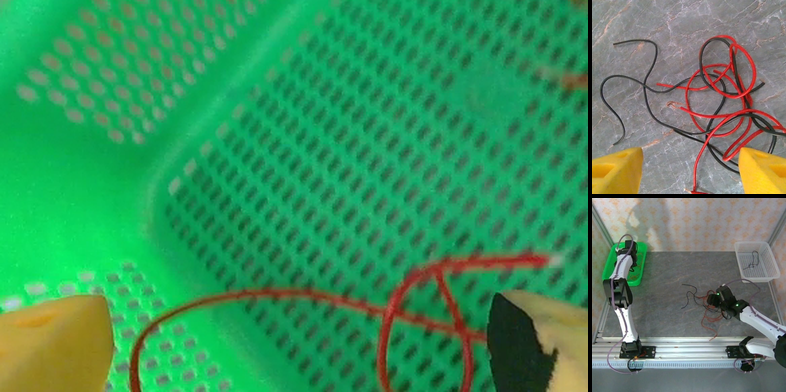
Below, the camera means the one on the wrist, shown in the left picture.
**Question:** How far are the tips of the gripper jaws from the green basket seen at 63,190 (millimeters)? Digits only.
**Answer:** 151

